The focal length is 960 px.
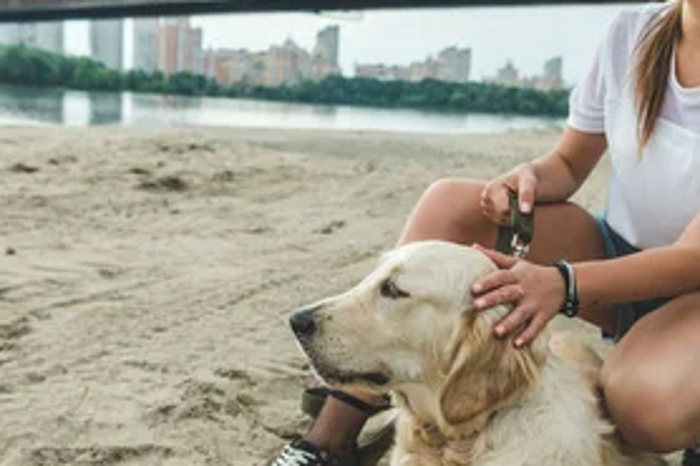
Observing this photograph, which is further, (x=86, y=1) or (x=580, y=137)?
(x=86, y=1)

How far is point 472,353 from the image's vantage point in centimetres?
203

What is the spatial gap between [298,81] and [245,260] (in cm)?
3931

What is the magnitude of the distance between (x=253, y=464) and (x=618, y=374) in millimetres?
1077

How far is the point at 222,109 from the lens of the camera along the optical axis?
3338 centimetres

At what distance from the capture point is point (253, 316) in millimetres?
4120

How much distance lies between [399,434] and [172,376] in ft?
4.39

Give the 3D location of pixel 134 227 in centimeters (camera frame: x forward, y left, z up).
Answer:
(601, 132, 3)

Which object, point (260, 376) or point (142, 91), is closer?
point (260, 376)

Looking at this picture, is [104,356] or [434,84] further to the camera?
[434,84]

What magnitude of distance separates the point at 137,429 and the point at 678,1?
78.4 inches

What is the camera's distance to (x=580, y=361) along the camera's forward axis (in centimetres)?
256

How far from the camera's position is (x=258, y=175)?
8.48 meters

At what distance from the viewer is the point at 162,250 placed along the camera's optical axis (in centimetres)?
539

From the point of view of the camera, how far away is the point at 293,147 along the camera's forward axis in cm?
1296

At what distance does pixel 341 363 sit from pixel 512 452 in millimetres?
427

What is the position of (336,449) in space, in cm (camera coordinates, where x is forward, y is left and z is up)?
(266, 4, -60)

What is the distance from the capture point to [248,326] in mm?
3977

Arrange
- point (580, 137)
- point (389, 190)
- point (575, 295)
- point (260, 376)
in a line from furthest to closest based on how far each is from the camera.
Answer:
1. point (389, 190)
2. point (260, 376)
3. point (580, 137)
4. point (575, 295)

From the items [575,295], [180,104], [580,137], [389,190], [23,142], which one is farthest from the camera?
[180,104]

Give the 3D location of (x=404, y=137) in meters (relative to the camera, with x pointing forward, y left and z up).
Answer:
(17.50, -1.00, 1.73)

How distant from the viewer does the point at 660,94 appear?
2.53 m

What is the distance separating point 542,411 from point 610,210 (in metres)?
0.92
